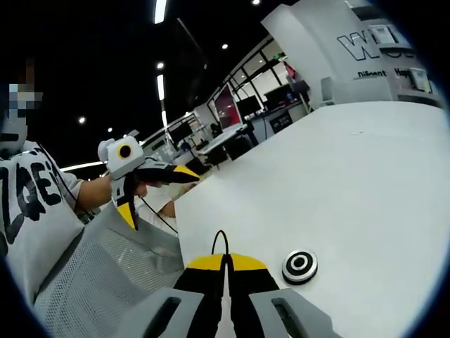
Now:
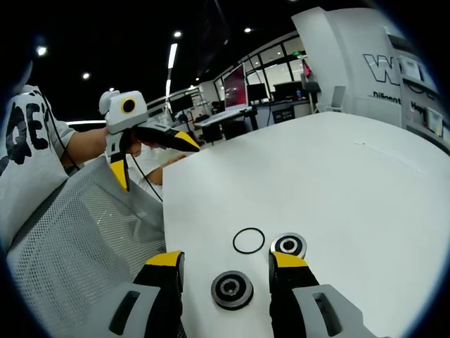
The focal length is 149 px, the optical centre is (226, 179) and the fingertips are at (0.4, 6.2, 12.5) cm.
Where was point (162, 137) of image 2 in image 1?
[163, 174]
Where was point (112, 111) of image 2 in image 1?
[111, 159]
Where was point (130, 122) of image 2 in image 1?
[130, 166]
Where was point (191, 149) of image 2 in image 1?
[193, 180]
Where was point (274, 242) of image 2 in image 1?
[285, 261]
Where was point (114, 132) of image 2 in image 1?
[117, 177]
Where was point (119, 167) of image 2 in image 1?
[126, 209]
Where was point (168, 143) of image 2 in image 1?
[169, 178]
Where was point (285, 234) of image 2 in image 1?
[295, 252]
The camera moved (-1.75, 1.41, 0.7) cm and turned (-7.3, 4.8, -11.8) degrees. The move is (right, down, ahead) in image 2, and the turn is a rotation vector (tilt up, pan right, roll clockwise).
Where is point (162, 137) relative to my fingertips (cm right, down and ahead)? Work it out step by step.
Same point in image 1: (163, 174)
Lens distortion: too large to triangulate
Depth ≈ 22.9 cm
Right of the camera ≈ -10.9 cm
Down from the camera ≈ -7.1 cm
From the fingertips = (right, down, depth) - fingertips = (-10.9, -7.1, 22.9) - (0.4, 6.2, 12.5) = (-11.3, -13.3, 10.4) cm
Is that point where the fingertips would close? no
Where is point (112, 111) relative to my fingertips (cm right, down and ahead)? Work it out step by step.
Same point in image 1: (111, 159)
Lens distortion: too large to triangulate
Depth ≈ 17.1 cm
Right of the camera ≈ -18.9 cm
Down from the camera ≈ -11.2 cm
From the fingertips = (right, down, depth) - fingertips = (-18.9, -11.2, 17.1) - (0.4, 6.2, 12.5) = (-19.3, -17.4, 4.6) cm
Is that point where the fingertips would close? no
